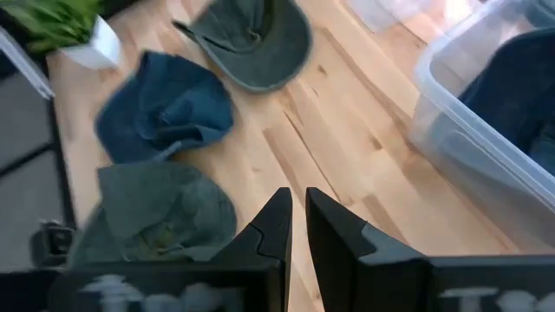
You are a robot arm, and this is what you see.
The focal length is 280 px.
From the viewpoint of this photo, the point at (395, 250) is 6.3 cm away.
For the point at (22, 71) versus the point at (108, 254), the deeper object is the point at (22, 71).
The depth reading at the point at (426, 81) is 23.8 cm.
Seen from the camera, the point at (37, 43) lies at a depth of 45.2 cm.
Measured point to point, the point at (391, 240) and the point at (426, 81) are 21.4 cm apart.
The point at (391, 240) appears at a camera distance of 6.7 cm.
